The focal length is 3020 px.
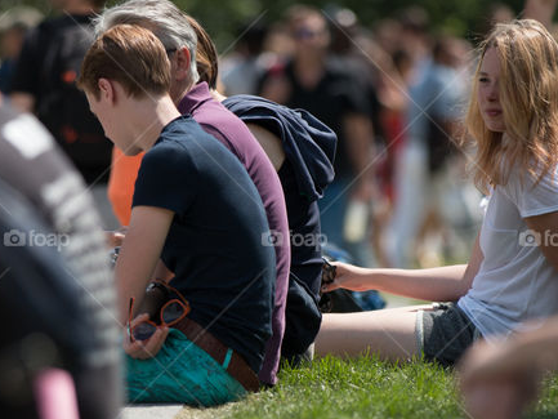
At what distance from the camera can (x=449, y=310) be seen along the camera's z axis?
11255 mm

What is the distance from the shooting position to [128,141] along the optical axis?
10372mm

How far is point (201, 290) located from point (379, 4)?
140 ft

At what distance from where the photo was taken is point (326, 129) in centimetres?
1250

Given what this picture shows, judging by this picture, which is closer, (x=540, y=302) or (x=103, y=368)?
(x=103, y=368)

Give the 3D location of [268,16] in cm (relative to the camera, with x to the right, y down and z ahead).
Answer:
(-16, -300, 4685)

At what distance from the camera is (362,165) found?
21762 mm

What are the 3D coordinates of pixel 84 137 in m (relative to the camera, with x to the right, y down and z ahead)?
(-0.92, -0.34, 14.22)

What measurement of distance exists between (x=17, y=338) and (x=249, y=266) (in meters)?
6.00

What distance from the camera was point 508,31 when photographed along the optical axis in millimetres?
10587

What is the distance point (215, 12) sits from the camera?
146 ft

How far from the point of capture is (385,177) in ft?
94.0

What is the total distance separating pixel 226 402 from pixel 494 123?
136 cm

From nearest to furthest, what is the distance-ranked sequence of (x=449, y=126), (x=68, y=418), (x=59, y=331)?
(x=59, y=331)
(x=68, y=418)
(x=449, y=126)

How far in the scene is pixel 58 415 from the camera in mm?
6066

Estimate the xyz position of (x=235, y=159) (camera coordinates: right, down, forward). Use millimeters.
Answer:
(-148, -170, 10192)

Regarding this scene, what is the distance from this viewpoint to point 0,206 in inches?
179

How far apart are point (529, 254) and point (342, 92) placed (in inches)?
431

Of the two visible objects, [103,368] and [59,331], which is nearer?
[59,331]

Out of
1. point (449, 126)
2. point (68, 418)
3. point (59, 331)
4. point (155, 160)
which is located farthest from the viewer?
point (449, 126)

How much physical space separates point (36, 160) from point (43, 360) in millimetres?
2339

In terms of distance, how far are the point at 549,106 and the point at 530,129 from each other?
0.50 ft

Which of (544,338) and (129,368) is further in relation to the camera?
(129,368)
